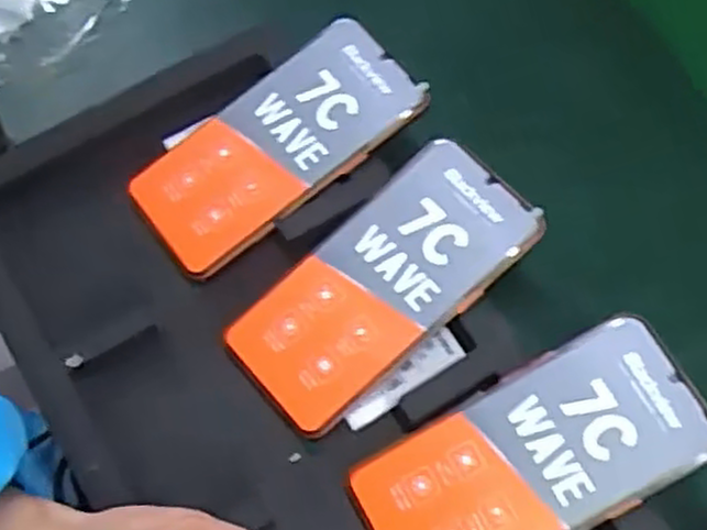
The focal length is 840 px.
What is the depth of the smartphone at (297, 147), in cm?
46.7
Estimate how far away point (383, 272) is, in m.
0.431
